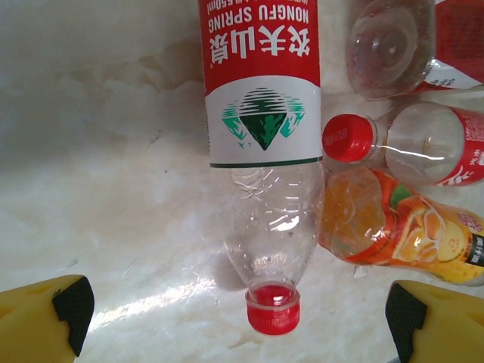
Would sliding the red cap @ (x=274, y=310) leftward in the image start closing the horizontal gap to the orange juice bottle @ (x=393, y=234)?
Answer:
no
To check whether a tray fits between them, you run a ruler from the red cap @ (x=274, y=310) toward the orange juice bottle @ (x=393, y=234). Which way in the picture does it point, right or left?
Answer:
right
